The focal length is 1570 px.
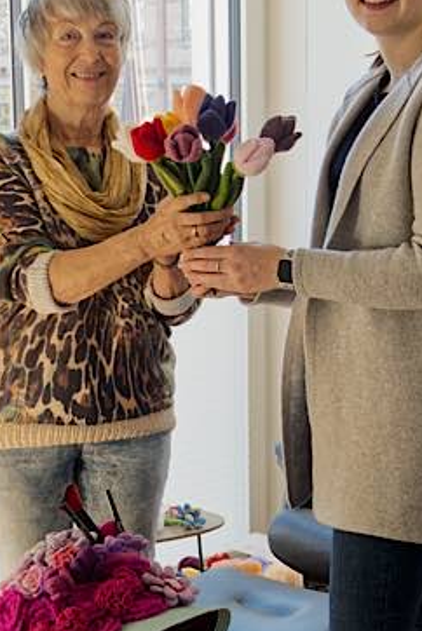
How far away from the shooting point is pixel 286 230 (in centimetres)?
442

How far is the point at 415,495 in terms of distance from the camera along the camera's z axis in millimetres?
2151

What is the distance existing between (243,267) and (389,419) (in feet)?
0.98

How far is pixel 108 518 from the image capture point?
2.51 m

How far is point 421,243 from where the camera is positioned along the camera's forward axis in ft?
6.83

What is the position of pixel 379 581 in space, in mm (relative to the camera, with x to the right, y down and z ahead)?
(237, 375, 2211)

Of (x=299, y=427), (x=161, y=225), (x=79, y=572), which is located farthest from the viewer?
(x=299, y=427)

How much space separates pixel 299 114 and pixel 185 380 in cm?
80

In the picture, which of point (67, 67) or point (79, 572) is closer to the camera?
point (79, 572)

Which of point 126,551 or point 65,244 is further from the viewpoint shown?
point 65,244

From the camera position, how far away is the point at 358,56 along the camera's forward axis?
4.19m

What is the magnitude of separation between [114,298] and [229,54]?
202 cm

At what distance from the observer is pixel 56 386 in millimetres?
2410

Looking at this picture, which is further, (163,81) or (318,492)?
(163,81)

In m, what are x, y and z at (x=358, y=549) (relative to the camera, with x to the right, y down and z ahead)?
(0.21, 0.33, 2.21)

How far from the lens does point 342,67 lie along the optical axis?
4.23 metres

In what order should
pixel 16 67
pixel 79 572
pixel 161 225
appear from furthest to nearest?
pixel 16 67 > pixel 161 225 > pixel 79 572

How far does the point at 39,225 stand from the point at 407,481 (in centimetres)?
70

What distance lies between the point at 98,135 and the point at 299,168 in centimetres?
189

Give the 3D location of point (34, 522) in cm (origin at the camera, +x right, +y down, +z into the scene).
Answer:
(-28, 32, 244)

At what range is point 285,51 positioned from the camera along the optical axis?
4.37 metres

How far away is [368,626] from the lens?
87.9 inches

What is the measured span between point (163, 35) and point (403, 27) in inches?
79.8
